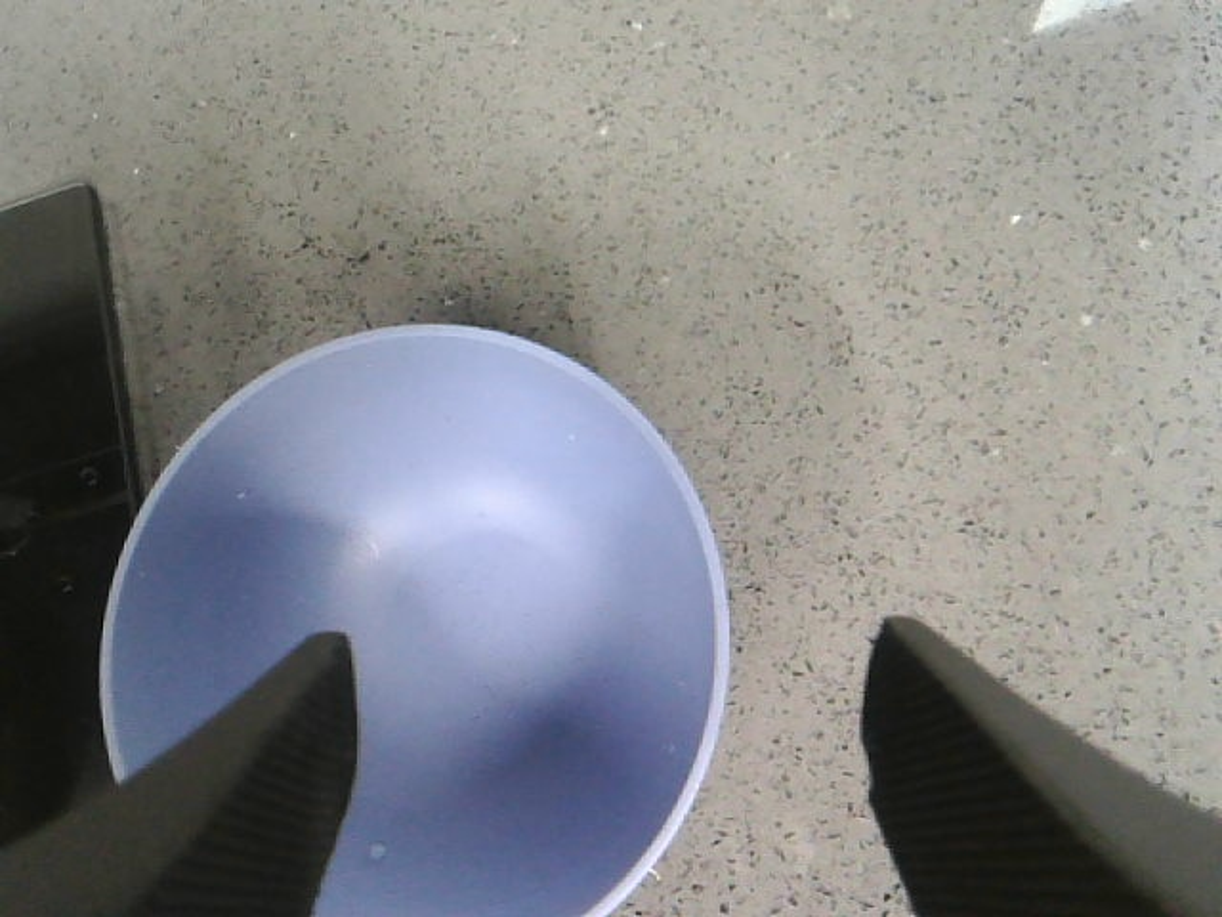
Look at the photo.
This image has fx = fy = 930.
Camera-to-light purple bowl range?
about 11.1 in
